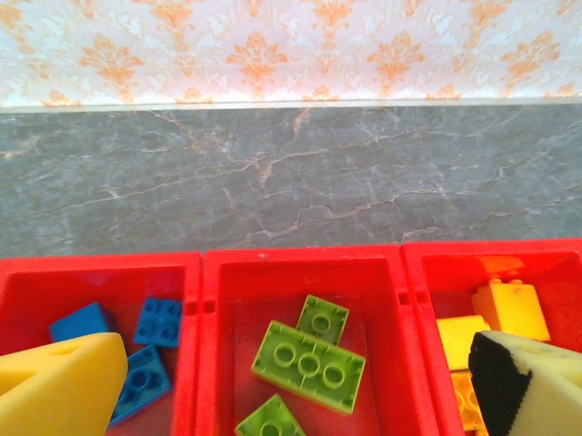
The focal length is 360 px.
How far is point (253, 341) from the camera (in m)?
0.261
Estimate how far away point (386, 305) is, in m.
0.220
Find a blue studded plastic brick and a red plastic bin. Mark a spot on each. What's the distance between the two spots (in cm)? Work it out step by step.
Blue studded plastic brick: pixel (158, 326), depth ≈ 24.8 cm
Red plastic bin: pixel (251, 286), depth ≈ 24.5 cm
Difference in the image plane ≈ 7.1 cm
Depth difference = 24.8 − 24.5 = 0.3 cm
Distance = √(difference in the image plane² + depth difference²) = √(7.1² + 0.3²) = 7.1 cm
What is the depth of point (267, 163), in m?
0.342
